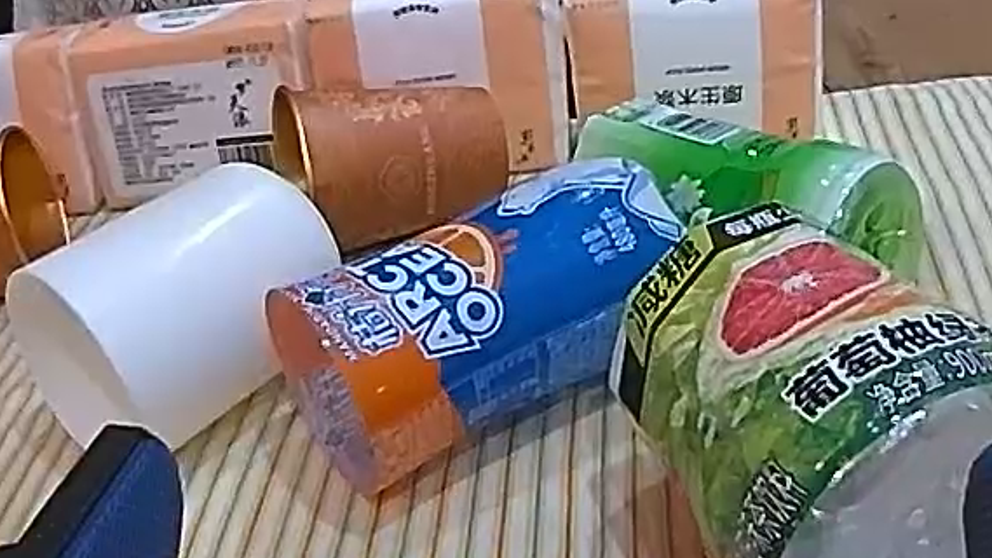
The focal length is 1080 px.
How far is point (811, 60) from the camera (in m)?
0.467
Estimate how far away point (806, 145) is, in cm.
34.3
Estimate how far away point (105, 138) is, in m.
0.474
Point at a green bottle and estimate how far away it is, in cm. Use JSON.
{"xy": [858, 196], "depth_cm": 32.2}
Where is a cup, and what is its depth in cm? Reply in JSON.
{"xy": [142, 321], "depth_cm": 29.4}
